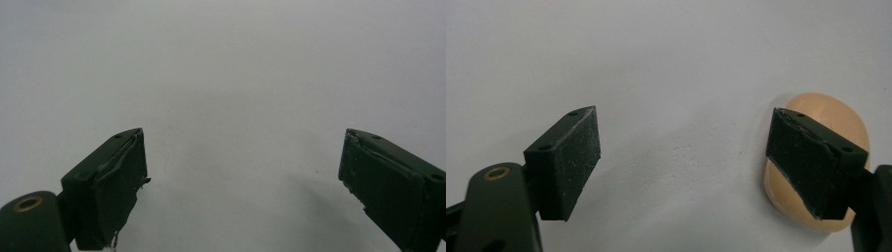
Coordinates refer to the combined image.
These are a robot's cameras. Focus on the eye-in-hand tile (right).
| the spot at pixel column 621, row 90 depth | 161 mm. |
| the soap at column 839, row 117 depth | 153 mm. |
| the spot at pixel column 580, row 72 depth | 163 mm. |
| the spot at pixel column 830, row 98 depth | 161 mm. |
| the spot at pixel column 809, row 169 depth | 79 mm. |
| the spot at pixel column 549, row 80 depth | 156 mm. |
